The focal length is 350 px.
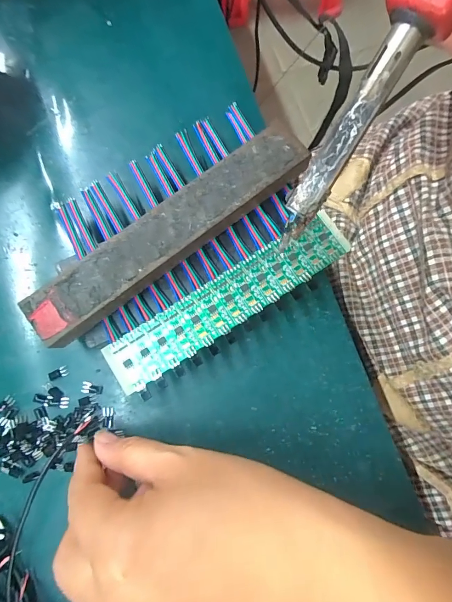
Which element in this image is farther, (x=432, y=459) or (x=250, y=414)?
(x=432, y=459)

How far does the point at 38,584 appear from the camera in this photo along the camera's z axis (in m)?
0.204

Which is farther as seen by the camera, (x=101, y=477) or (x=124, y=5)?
(x=124, y=5)

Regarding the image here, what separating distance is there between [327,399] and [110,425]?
0.450ft

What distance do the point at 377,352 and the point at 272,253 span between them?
5.75 inches

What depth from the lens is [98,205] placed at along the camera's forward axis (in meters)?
0.234

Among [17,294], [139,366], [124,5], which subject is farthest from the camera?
[124,5]

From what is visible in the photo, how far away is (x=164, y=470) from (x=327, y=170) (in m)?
0.161

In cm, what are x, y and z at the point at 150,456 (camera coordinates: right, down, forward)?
(-3.8, 7.8, 17.7)

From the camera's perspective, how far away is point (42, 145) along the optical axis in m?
0.254

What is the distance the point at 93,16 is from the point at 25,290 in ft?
0.717

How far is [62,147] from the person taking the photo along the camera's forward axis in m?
0.254

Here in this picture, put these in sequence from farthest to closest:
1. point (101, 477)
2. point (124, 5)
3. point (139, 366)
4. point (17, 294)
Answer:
1. point (124, 5)
2. point (17, 294)
3. point (139, 366)
4. point (101, 477)

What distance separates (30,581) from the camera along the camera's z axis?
0.204 meters

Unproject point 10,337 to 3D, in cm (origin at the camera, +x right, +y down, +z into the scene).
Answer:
(-14.0, 2.4, 22.9)

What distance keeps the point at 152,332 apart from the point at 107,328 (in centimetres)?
2.8

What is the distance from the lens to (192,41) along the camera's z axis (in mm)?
279

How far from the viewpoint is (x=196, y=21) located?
28.1 centimetres

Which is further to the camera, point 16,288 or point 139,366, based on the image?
point 16,288

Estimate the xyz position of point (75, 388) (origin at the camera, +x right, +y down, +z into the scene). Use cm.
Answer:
(-9.6, 5.6, 22.5)

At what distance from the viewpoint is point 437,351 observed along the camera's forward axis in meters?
0.255

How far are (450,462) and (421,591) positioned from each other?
19.1 centimetres

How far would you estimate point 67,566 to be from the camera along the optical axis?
15.7 centimetres
